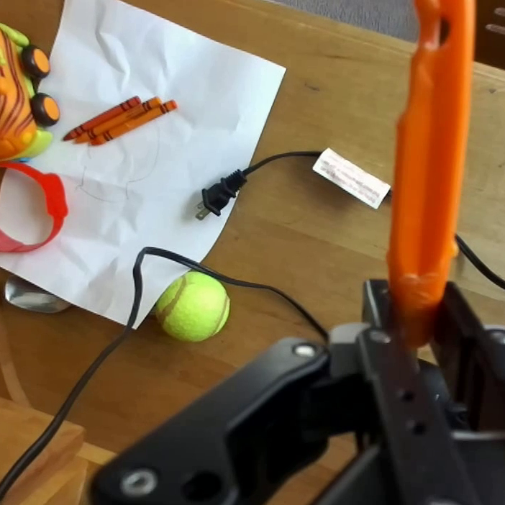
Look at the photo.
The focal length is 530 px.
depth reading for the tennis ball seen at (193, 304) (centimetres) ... 45
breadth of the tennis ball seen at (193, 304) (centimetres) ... 6
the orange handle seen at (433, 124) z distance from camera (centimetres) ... 13
